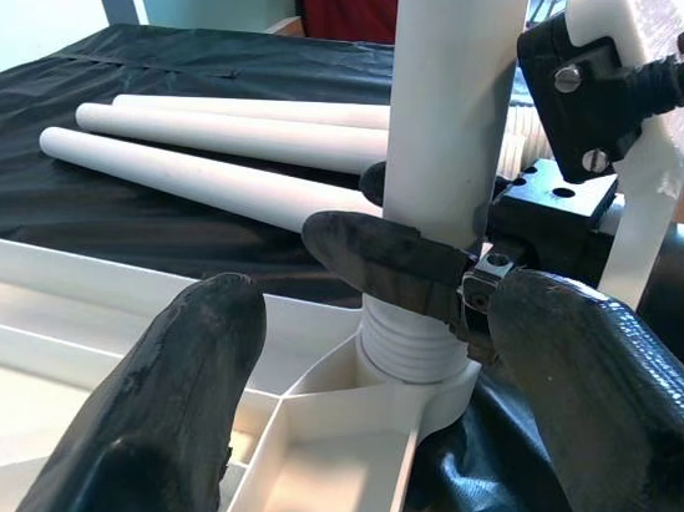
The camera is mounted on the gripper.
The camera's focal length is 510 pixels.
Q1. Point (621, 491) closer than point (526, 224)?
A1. yep

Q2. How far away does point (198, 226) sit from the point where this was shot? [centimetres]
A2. 36 centimetres

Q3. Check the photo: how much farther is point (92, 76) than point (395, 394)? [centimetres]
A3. 43 centimetres

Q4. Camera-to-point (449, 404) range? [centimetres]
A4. 22 centimetres

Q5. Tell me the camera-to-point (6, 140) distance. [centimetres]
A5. 48 centimetres

